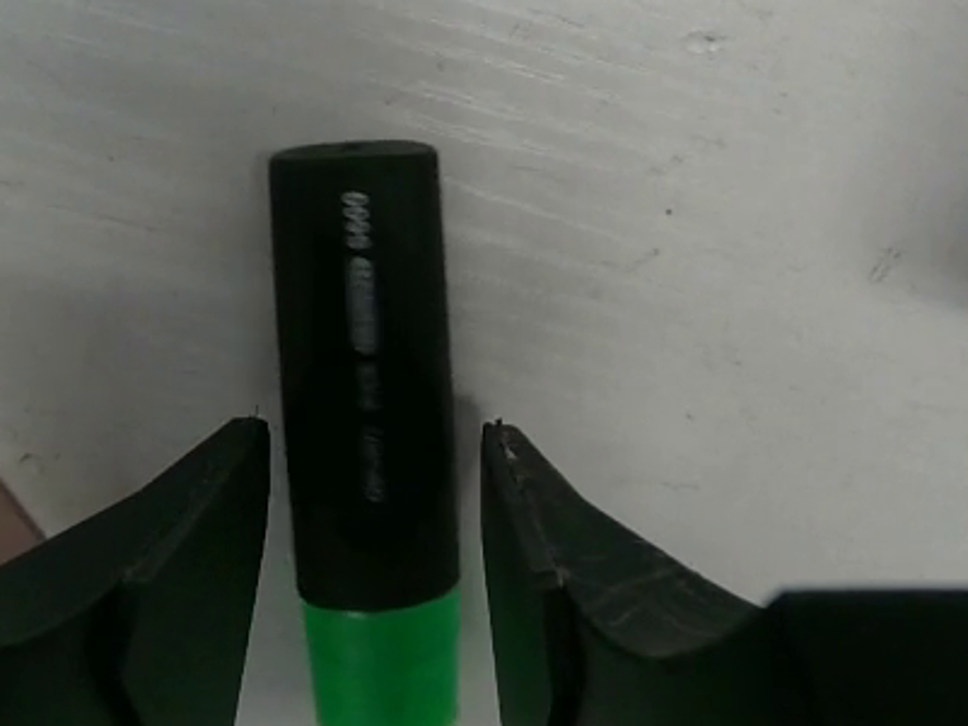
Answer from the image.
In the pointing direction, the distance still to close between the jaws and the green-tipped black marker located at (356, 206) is 0.014 m.
